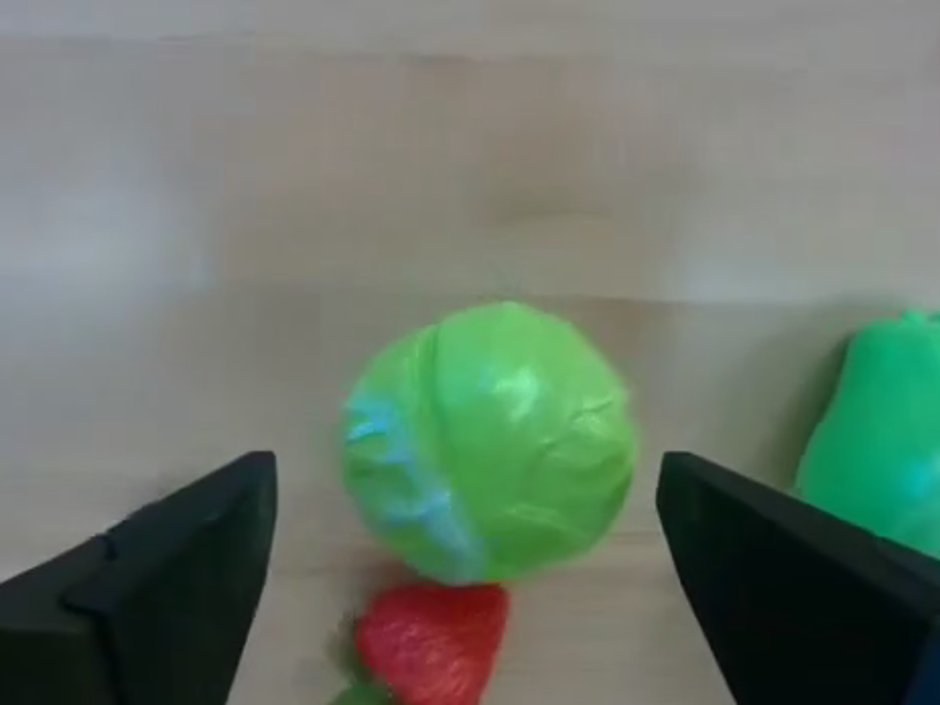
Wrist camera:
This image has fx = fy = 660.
How far must I push the gripper forward so the fingertips line up with the strawberry? Report lengths in inches.

0.4 in

Lateral offset, tool tip to the strawberry? Report lengths in inches.

0.4 in left

In the wrist camera's image, what's the vertical gap between the strawberry and the gripper's pointing direction?
A) 1.7 in up B) 1.7 in down

B

